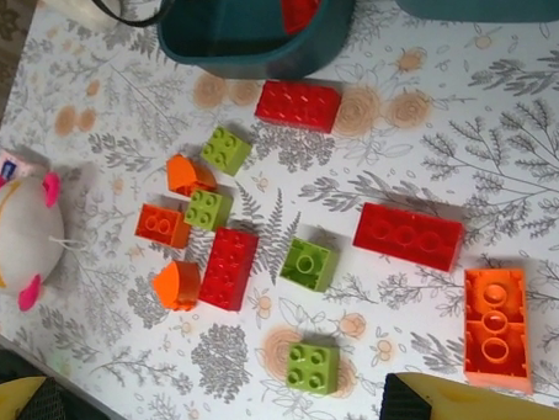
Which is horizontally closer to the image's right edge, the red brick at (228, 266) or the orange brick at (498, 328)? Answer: the orange brick
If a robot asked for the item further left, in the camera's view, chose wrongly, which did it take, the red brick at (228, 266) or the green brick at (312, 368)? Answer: the green brick
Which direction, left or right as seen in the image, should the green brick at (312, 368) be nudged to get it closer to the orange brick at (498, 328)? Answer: right
